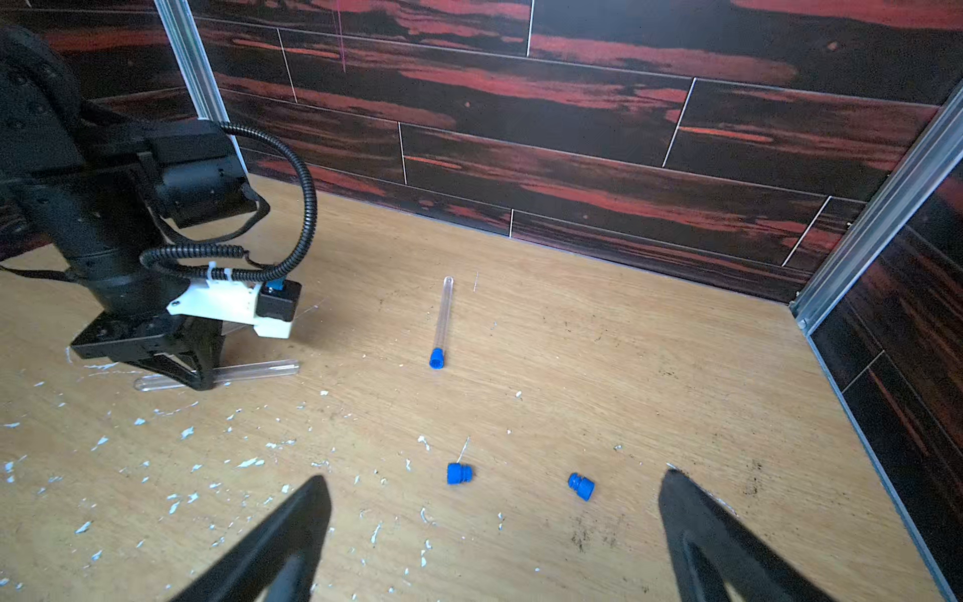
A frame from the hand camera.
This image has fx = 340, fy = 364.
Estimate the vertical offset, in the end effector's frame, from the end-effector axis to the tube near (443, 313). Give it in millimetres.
133 mm down

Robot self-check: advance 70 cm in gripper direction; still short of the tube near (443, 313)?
No

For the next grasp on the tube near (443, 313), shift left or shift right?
Left

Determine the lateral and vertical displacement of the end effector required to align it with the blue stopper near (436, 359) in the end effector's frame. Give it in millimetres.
61 mm left, 140 mm down

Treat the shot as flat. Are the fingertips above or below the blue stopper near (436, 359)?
Below

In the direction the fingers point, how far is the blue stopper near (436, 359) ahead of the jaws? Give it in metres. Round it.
Around 0.25 m

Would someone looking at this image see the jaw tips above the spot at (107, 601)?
Yes

